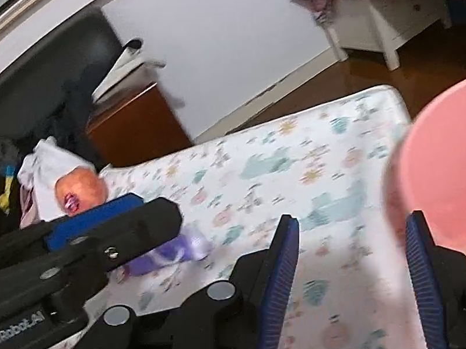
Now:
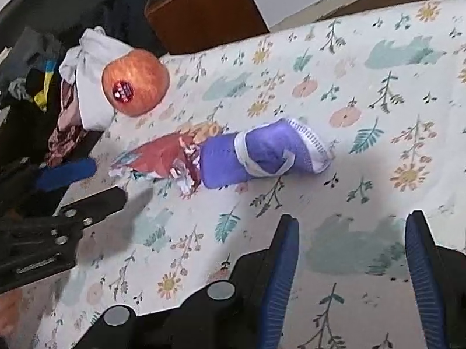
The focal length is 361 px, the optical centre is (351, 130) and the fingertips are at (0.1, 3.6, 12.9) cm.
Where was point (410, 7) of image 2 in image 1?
[277, 122]
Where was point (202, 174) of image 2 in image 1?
[130, 265]
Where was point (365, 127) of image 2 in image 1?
[234, 225]
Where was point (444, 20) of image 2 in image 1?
[298, 131]
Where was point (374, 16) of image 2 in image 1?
[251, 133]
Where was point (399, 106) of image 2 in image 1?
[258, 207]
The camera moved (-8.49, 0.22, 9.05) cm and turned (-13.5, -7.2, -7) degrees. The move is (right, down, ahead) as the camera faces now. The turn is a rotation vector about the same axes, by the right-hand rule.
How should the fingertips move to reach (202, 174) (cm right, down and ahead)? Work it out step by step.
Match in image 1: (130, 265)
Lens distortion: too large to triangulate
Estimated depth: about 25.6 cm
Right of the camera: about -11.3 cm
Down from the camera: about 3.3 cm
Offset = (right, down, depth) - fingertips = (-11.3, 3.3, 25.6) - (0.1, 3.6, 12.9) = (-11.4, -0.3, 12.7) cm
Between the fingers? no
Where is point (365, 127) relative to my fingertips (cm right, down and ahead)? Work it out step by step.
Match in image 1: (234, 225)
Lens distortion: too large to triangulate
Estimated depth: about 25.5 cm
Right of the camera = (x - centre x) * depth / focal length = (365 - 351) * 25.5 / 361 = 1.0 cm
Down from the camera = (y - centre y) * depth / focal length = (127 - 130) * 25.5 / 361 = -0.2 cm
Offset = (right, down, depth) - fingertips = (1.0, -0.2, 25.5) - (0.1, 3.6, 12.9) = (0.9, -3.8, 12.6) cm
Between the fingers? no
